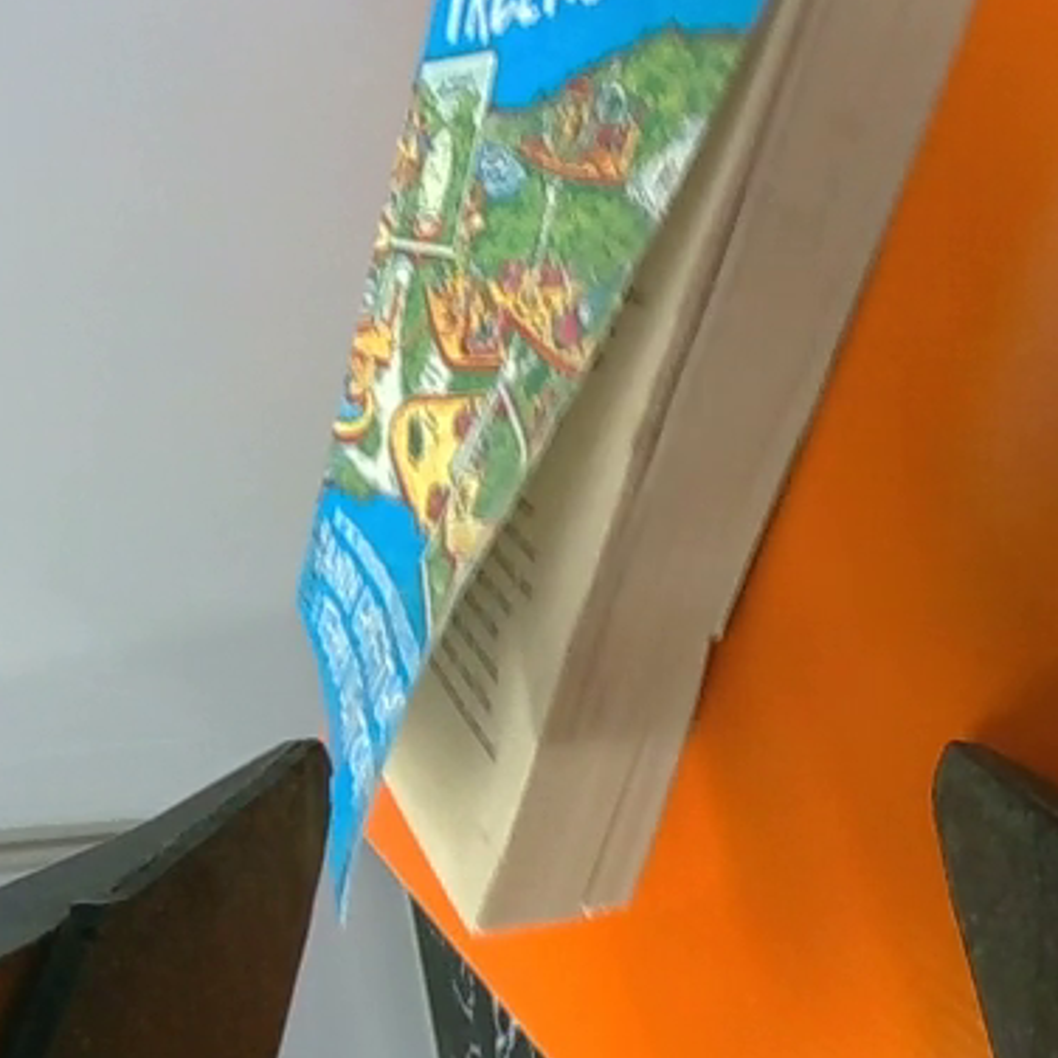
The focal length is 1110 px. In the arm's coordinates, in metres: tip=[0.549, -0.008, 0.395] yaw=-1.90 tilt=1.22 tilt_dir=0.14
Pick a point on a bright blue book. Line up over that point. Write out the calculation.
Bright blue book: pixel (581, 60)
Going straight down, the gripper lands at: (809, 759)
Gap right in the picture ≈ -0.022 m
Gap up in the picture ≈ 0.117 m
Picture right, in the arm's axes = (cos(yaw), sin(yaw)) = (cos(-1.90), sin(-1.90)) = (-0.323, -0.946)
Picture up, in the arm's axes = (-sin(yaw), cos(yaw)) = (0.946, -0.323)
Move = gap right × picture right + gap up × picture up = -0.022 × (-0.323, -0.946) + 0.117 × (0.946, -0.323) = (0.118, -0.017) m
New position = tip + move = (0.549, -0.008) + (0.118, -0.017) = (0.667, -0.025) m
Length of the move = √(0.118² + (-0.017)²) = 0.119 m
Already lined up (within 0.02 m)? 0.119 ≥ 0.02, so no
